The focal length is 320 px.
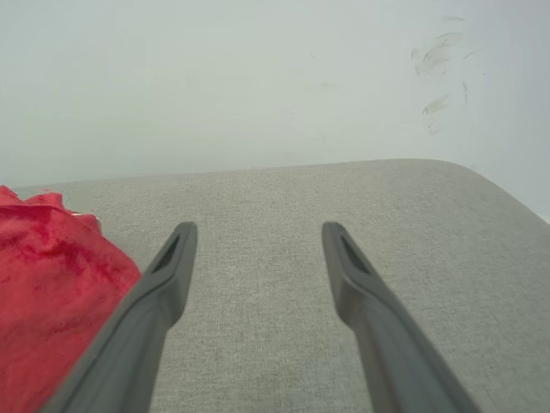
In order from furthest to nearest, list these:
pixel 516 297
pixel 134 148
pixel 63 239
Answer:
pixel 134 148 > pixel 516 297 > pixel 63 239

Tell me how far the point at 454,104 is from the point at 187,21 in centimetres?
49.8

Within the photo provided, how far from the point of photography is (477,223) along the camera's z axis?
13.06 inches

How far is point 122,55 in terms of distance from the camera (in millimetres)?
509

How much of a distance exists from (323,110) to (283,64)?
0.110 m

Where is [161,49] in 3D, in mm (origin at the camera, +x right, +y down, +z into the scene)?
(-189, -263, 510)

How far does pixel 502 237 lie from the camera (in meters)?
0.315

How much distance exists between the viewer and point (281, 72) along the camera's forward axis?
547mm

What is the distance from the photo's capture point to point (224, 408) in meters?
0.181

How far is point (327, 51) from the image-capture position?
21.10 inches

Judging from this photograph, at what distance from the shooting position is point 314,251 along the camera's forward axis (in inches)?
11.36

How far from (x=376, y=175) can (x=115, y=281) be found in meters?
0.341

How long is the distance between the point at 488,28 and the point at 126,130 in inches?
25.93

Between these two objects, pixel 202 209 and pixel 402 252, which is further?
pixel 202 209

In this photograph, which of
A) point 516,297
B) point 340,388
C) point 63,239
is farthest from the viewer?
point 516,297

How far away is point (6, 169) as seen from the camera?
23.56 inches

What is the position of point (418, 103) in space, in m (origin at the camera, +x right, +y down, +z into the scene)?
(0.263, -0.192, 0.595)

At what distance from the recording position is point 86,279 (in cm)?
18.1

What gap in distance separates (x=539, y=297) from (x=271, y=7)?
50.5 cm

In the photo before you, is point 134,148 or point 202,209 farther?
point 134,148

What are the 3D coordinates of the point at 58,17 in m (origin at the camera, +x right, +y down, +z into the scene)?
(-0.345, -0.304, 0.470)

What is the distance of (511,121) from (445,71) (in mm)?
185

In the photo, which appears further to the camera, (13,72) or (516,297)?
(13,72)
